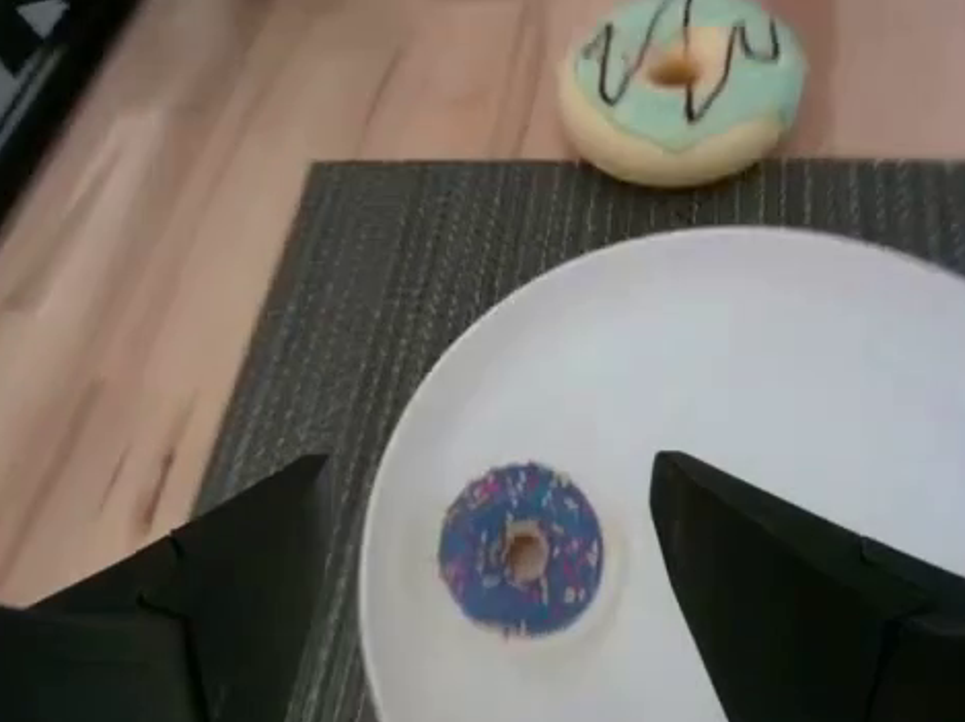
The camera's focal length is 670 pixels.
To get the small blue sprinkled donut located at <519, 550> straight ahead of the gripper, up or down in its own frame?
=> Down.
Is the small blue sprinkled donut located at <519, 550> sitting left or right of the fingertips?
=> Right.
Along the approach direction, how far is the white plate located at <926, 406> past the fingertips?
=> About 7.3 centimetres.
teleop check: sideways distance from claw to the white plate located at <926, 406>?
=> Right 12.6 centimetres.
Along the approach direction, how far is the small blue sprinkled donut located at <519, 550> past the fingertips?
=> About 5.3 centimetres.
